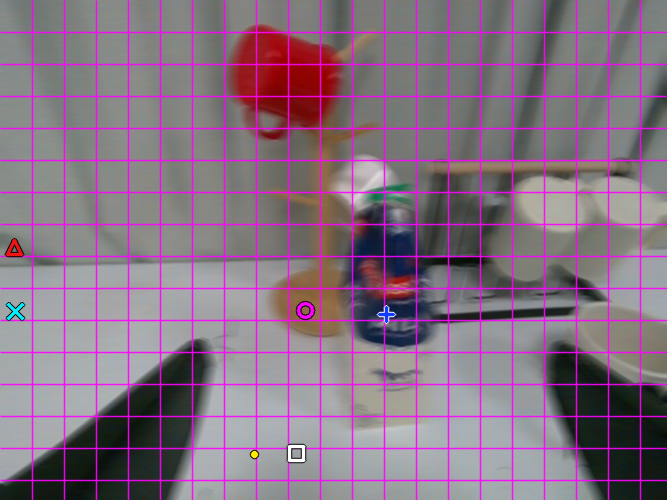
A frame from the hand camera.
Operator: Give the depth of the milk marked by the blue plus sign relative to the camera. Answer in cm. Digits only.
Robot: 30.1
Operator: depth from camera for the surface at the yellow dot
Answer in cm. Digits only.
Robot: 35.0
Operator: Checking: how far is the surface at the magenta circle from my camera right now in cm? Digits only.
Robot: 49.8
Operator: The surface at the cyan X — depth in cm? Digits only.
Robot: 50.9
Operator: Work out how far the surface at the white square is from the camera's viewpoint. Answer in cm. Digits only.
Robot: 35.2
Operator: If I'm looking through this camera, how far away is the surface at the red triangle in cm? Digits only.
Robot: 56.9
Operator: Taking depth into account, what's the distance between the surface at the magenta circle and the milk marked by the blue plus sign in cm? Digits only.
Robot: 21.1
